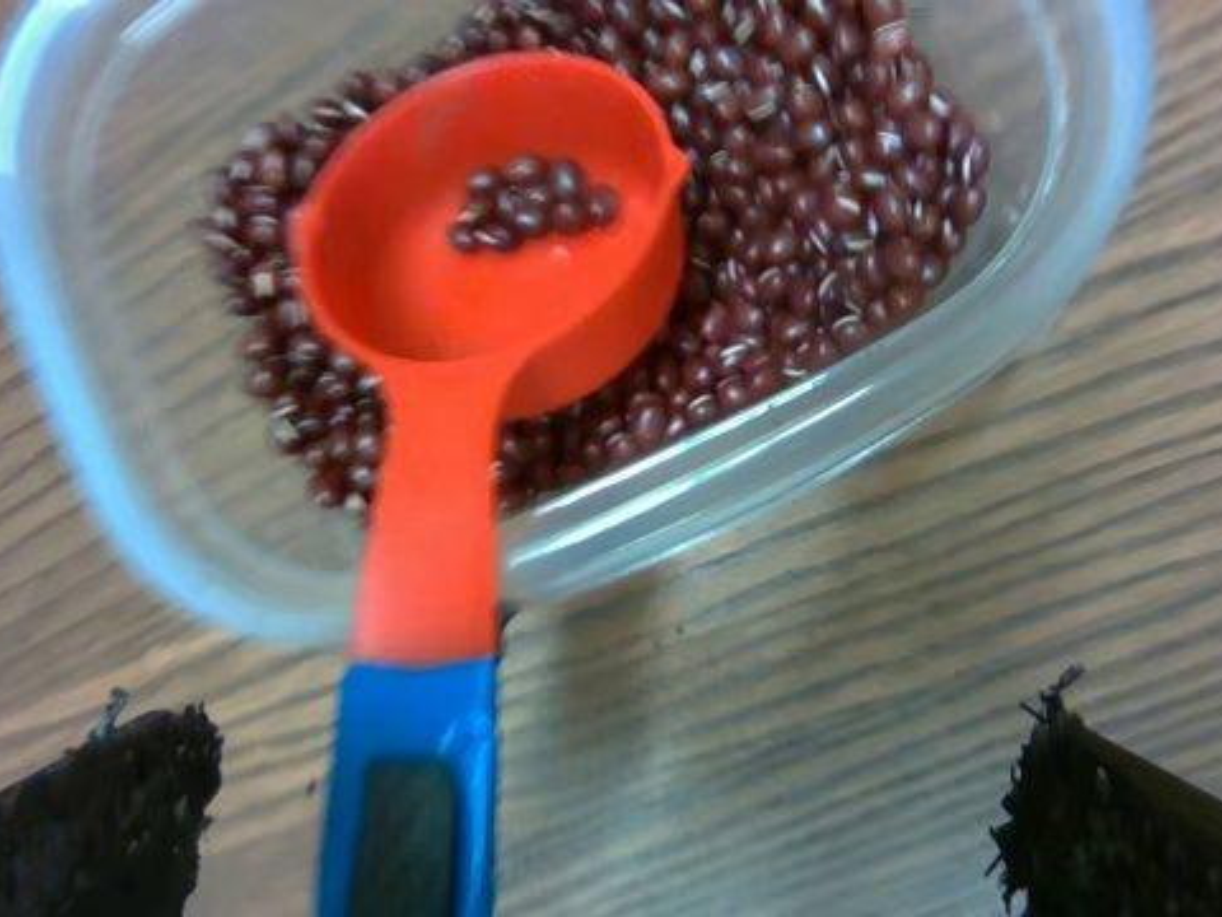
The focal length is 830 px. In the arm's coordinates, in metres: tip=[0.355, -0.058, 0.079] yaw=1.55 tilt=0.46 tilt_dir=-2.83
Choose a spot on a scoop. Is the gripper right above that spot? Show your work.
Scoop: pixel (535, 355)
Where the gripper would land: (687, 617)
Error right in the picture: about -0.016 m
Error up in the picture: about 0.049 m
Picture right, in the arm's axes = (cos(yaw), sin(yaw)) = (cos(1.55), sin(1.55)) = (0.021, 1.000)
Picture up, in the arm's axes = (-sin(yaw), cos(yaw)) = (-1.000, 0.021)
Move = error right * picture right + error up * picture up = -0.016 * (0.021, 1.000) + 0.049 * (-1.000, 0.021) = (-0.049, -0.015) m
New position = tip + move = (0.355, -0.058) + (-0.049, -0.015) = (0.306, -0.073) m
Distance to move = sqrt((-0.049)^2 + (-0.015)^2) = 0.051 m
Lined up (within 0.02 m)? 0.051 >= 0.02, so no
